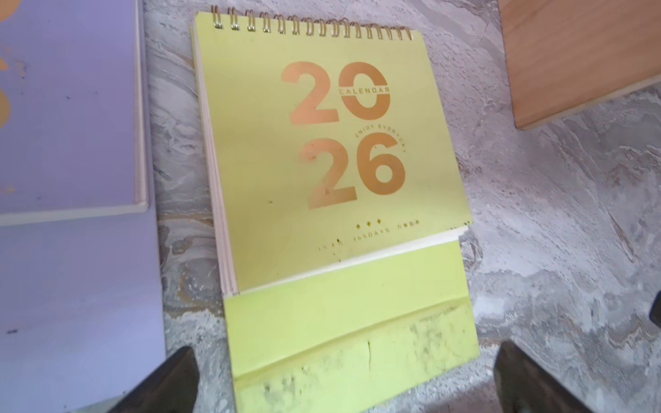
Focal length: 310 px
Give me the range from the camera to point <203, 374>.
Roughly 15.9 centimeters
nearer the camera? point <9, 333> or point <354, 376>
Point <9, 333>
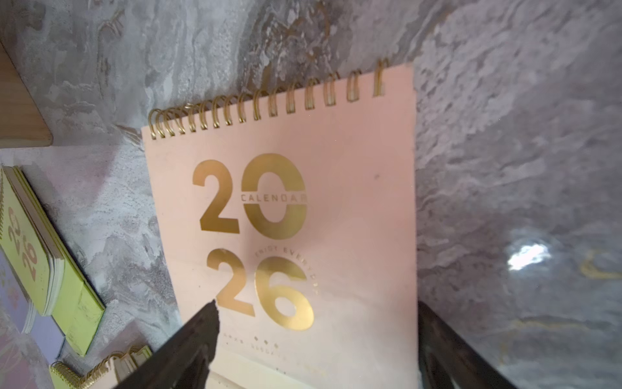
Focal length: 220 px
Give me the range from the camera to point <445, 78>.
Roughly 7.7 centimeters
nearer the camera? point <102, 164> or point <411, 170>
Point <411, 170>
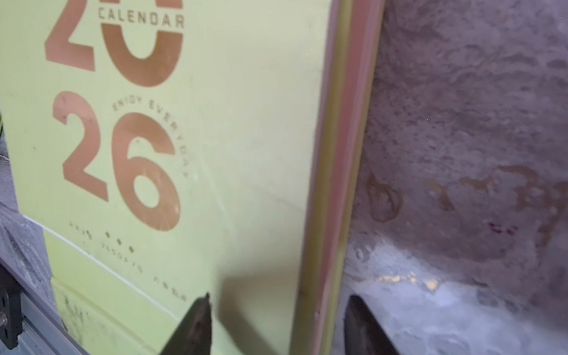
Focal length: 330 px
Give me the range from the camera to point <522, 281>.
Roughly 11.0 centimeters
